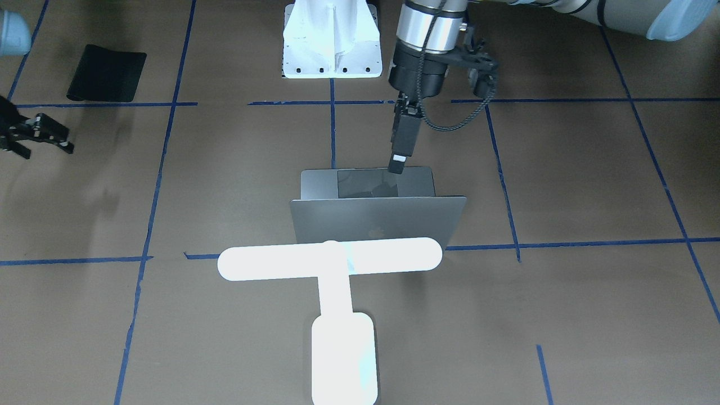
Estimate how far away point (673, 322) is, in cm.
80.8
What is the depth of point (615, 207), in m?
0.915
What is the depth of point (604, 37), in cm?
113.5
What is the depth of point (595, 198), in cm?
92.1
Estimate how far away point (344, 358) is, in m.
0.427
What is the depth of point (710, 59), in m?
1.127
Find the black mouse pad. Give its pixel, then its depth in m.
(102, 74), 0.997 m
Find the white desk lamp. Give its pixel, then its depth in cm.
(343, 367), 42.4 cm
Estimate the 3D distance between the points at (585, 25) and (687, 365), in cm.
93.5
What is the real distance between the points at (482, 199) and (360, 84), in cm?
43.5
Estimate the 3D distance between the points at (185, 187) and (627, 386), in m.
1.001
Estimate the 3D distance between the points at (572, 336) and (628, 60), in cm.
83.0
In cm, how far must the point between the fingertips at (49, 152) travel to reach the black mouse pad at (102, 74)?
31.7
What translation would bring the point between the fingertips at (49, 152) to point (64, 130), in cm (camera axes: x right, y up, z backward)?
6.6, 3.4, 4.8
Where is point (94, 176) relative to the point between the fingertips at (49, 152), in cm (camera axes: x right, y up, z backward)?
2.0, -4.1, -10.0
